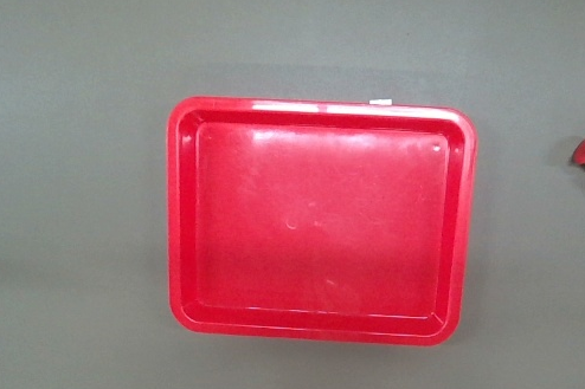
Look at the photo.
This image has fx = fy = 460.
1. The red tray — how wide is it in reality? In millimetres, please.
334
